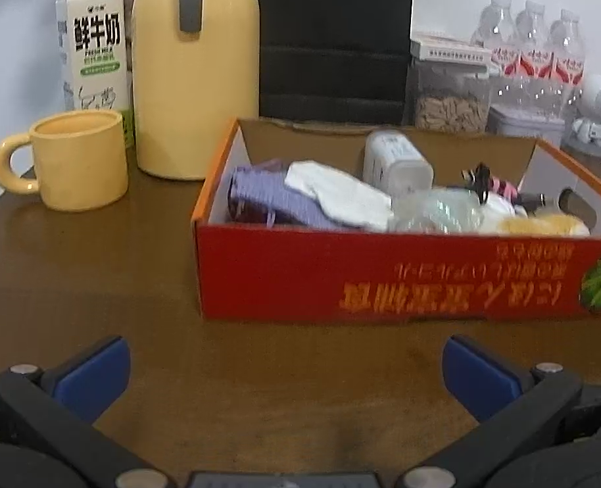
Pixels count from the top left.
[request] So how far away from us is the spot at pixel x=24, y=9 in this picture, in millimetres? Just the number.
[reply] 627
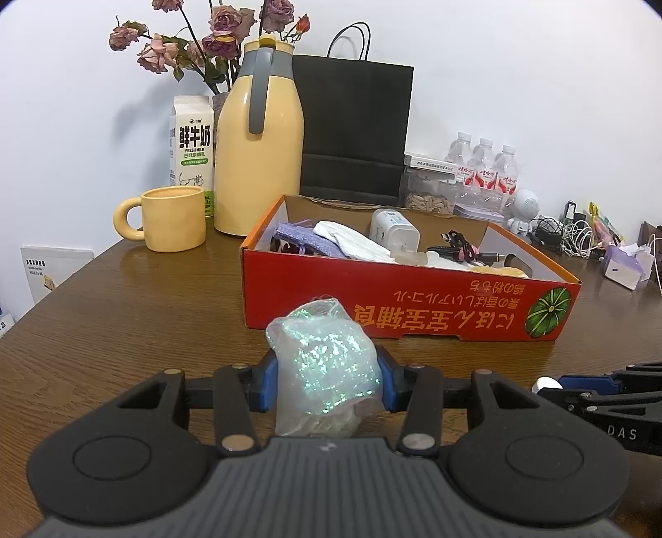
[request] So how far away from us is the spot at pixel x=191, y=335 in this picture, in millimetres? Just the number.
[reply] 233
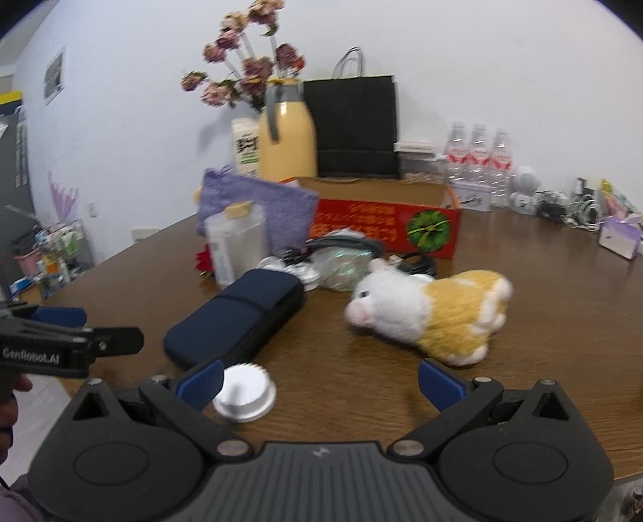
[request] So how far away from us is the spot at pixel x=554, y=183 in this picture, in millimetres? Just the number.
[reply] 633
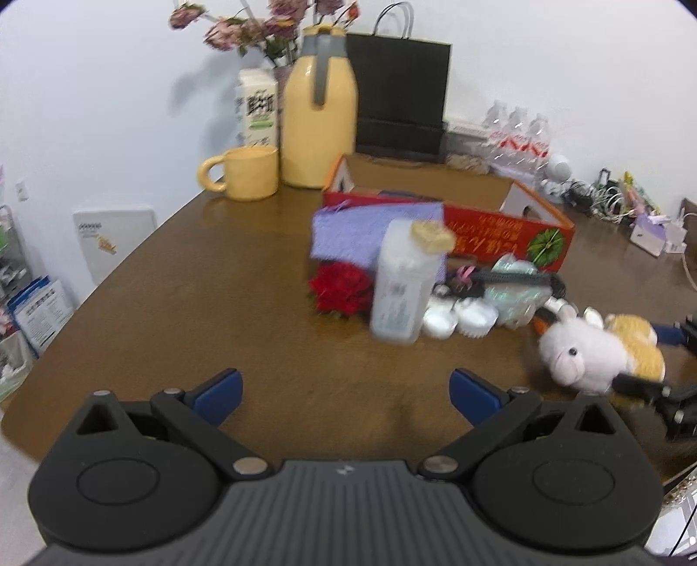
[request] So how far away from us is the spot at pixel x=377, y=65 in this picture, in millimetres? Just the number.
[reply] 566
